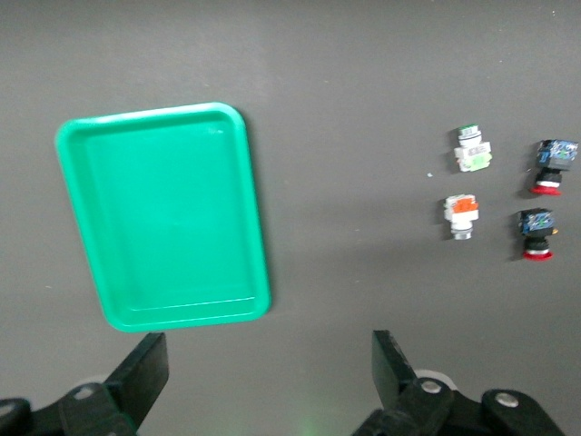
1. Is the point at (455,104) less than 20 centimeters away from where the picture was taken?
no
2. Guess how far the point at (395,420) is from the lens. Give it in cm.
Roughly 8.4 centimeters from the viewpoint.
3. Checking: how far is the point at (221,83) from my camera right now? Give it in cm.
Roughly 49.0 centimeters.
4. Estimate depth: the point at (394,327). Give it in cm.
Estimated at 59.1 centimeters.
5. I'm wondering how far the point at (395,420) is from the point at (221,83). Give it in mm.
I'd say 488 millimeters.
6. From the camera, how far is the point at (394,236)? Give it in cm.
I'd say 54.8 centimeters.
